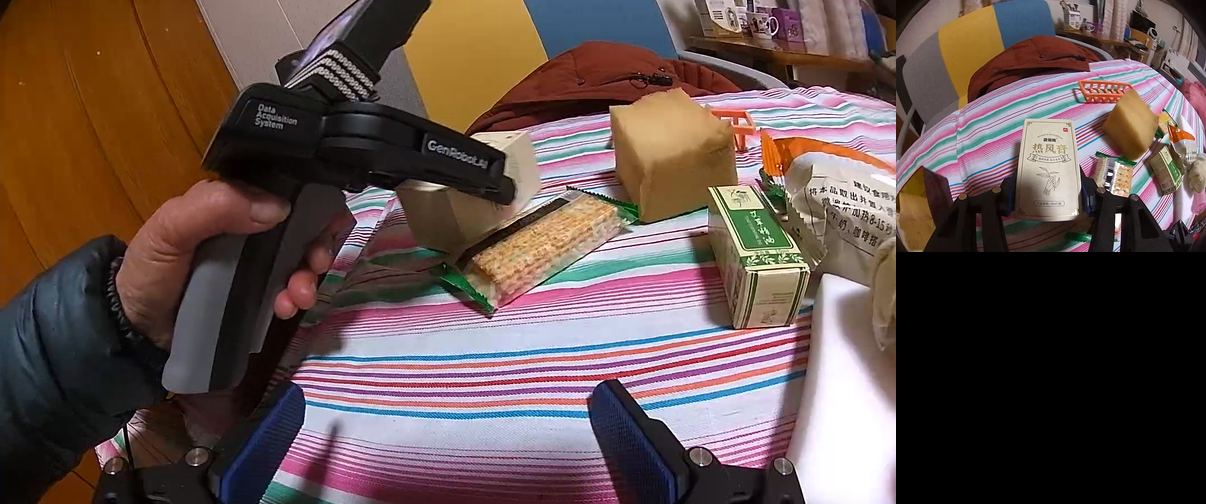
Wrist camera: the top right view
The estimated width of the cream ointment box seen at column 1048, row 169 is 5.0 centimetres.
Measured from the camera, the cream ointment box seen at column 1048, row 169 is 9.1 centimetres away.
